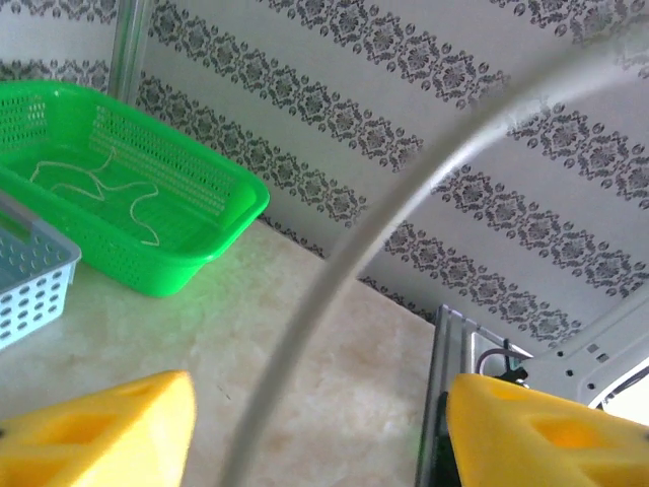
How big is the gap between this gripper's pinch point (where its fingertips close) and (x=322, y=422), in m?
0.376

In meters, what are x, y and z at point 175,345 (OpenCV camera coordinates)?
(-0.155, 0.108, 0.435)

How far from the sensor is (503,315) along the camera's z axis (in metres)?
0.703

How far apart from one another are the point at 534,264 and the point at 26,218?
0.693 metres

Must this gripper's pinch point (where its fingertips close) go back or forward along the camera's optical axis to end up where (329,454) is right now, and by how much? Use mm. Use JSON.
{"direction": "forward", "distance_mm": 314}

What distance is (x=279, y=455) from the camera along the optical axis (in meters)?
0.386

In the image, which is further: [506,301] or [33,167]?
[506,301]

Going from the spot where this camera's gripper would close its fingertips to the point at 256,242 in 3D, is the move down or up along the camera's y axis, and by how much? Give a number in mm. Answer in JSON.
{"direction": "up", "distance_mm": 40}

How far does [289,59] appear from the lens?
64.9 cm

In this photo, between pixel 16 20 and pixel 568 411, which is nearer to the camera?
pixel 568 411

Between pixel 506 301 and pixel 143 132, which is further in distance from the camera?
pixel 506 301

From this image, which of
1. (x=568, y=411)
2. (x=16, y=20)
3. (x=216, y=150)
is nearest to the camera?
(x=568, y=411)

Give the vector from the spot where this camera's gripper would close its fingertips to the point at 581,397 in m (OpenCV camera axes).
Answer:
(0.229, 0.097, 0.250)

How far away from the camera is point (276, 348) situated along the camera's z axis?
49.1 cm

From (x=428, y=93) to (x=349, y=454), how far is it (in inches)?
19.82

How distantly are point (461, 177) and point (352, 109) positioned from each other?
0.680 feet

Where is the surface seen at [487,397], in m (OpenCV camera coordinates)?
(0.033, 0.029, 0.078)

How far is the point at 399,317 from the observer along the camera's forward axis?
0.649 m

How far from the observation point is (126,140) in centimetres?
61.9

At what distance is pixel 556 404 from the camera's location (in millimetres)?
75

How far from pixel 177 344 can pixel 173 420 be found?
0.379 m

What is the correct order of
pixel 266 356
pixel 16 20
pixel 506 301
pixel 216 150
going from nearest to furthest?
pixel 266 356 < pixel 16 20 < pixel 506 301 < pixel 216 150

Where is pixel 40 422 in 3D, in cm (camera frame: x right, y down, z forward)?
(-4.8, 3.0, 6.8)

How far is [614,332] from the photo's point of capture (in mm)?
348

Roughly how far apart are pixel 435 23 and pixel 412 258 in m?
0.371

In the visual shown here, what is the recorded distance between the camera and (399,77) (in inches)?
23.83

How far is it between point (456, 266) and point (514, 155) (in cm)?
20.5
